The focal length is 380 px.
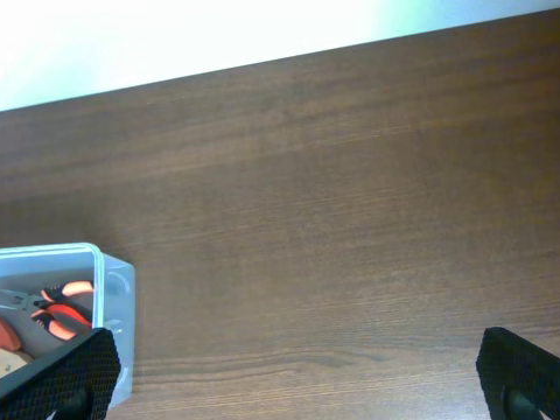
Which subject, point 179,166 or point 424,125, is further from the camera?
point 179,166

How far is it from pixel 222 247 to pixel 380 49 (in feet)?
1.168

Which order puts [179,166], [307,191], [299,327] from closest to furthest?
[299,327]
[307,191]
[179,166]

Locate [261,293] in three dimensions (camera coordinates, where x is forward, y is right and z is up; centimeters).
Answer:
(46.7, -2.2, -10.2)

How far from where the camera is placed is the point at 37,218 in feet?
1.758

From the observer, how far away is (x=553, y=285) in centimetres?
42.4

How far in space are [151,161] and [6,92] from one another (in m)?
0.241

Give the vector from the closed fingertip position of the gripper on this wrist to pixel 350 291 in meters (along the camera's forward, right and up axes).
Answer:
(0.359, 0.082, -0.063)

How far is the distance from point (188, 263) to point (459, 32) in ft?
1.617

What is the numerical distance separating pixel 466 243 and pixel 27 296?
1.853ft

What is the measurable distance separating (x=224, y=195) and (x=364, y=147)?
196mm

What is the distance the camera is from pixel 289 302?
0.460 metres

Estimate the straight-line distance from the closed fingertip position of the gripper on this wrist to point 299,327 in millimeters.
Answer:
372

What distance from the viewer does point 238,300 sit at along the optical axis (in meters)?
0.469

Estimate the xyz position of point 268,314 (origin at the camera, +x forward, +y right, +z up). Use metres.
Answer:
(0.459, -0.013, -0.126)

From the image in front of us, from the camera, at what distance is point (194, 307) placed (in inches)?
18.67

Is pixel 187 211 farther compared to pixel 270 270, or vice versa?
pixel 187 211

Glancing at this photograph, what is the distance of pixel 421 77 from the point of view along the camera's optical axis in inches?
20.26

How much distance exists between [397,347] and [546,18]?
1.633ft

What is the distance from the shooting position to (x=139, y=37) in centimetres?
48.9

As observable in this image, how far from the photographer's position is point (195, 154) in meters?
0.529

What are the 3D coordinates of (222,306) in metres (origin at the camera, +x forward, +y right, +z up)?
(0.470, -0.071, -0.119)

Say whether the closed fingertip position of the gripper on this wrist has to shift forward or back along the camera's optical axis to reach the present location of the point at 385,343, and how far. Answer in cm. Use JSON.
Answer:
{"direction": "forward", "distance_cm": 33.9}

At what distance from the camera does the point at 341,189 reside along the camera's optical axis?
1.602ft

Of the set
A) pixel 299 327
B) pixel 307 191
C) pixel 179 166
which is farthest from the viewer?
pixel 179 166

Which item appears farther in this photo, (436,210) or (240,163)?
(240,163)

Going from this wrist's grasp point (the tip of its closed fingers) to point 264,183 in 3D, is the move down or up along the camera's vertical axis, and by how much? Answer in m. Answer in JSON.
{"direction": "up", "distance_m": 0.069}
